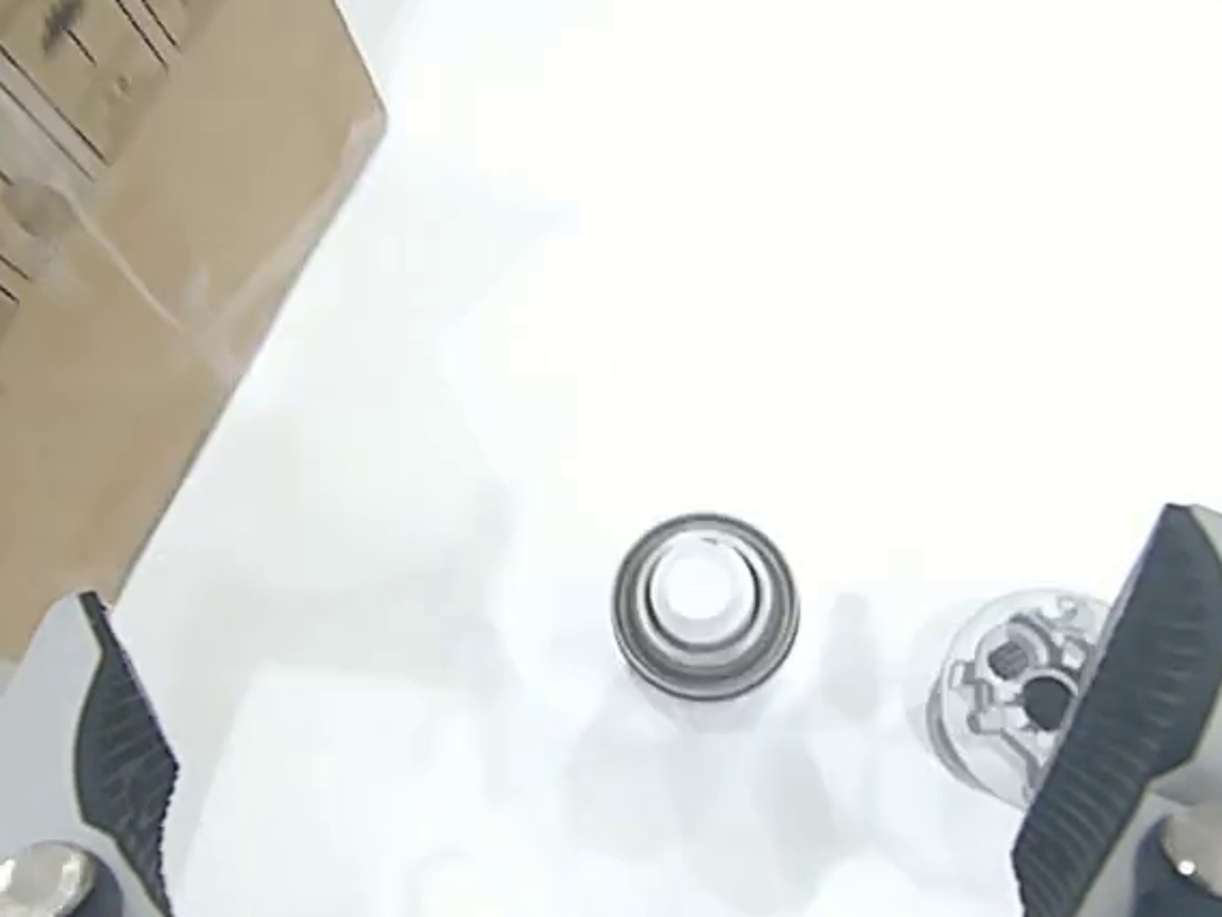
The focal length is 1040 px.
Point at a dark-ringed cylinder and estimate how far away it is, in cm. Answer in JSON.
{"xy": [704, 603], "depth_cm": 22.5}
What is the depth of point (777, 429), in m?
0.344
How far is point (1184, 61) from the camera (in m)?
0.361
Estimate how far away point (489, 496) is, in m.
0.347
